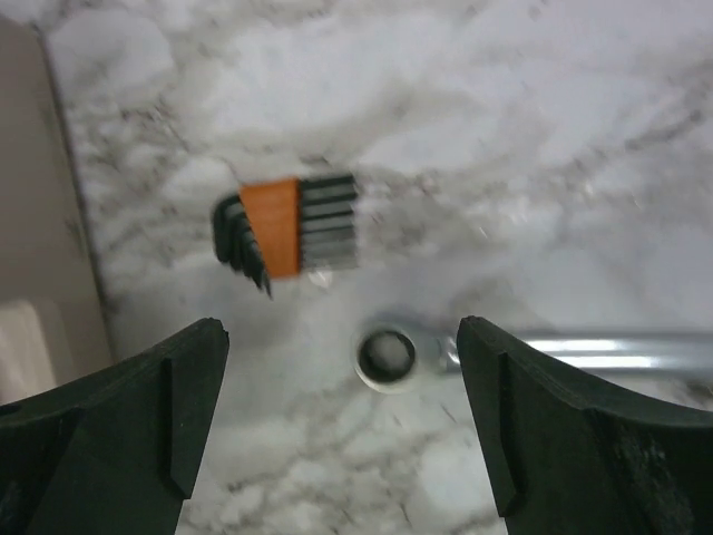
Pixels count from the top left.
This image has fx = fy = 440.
Looking at this photo, what's the depth of the point at (150,503)? (Unit: cm) Reply in plain English.
Answer: 9.4 cm from the camera.
Compared with the point at (614,400), is the chrome socket wrench at (389,357) closer to the camera? Return a boolean.
Answer: false
The toolbox wall at (33,223) — depth? (Unit: cm) Reply in plain English.
Answer: The toolbox wall at (33,223) sits about 21.1 cm away.
How far is the point at (167,506) from where the picture was taken? (Unit: cm) Reply in plain English.
Answer: Depth: 10.2 cm.
